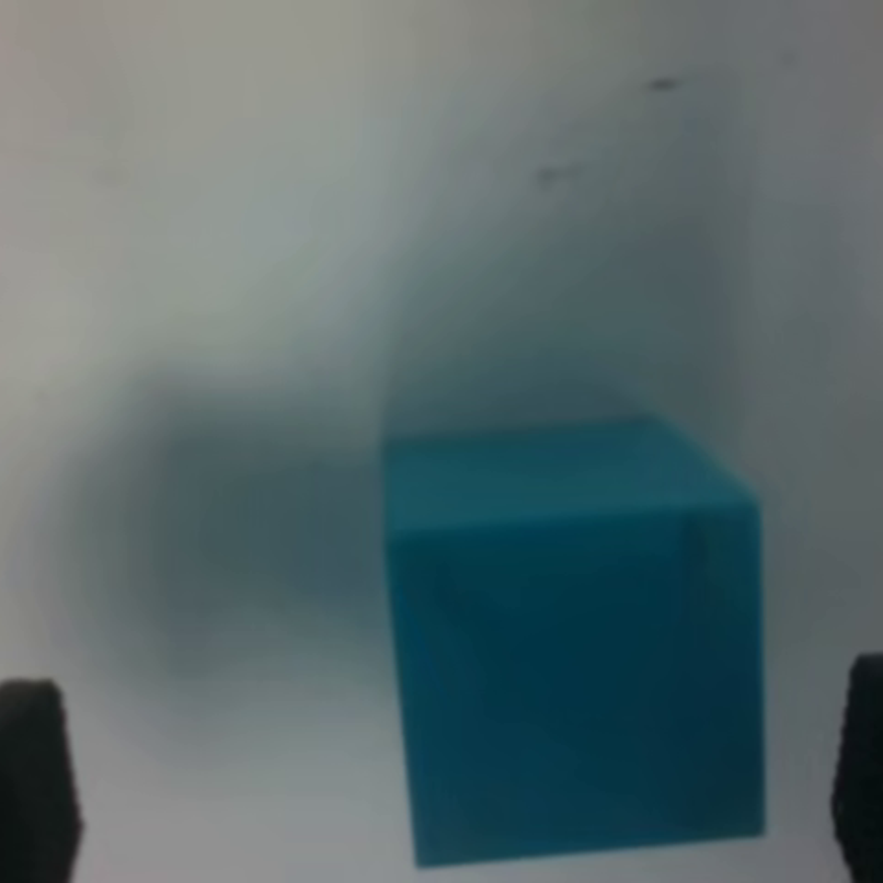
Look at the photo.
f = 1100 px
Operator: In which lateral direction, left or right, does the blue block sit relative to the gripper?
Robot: right
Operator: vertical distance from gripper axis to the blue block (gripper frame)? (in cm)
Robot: 1.8 cm up
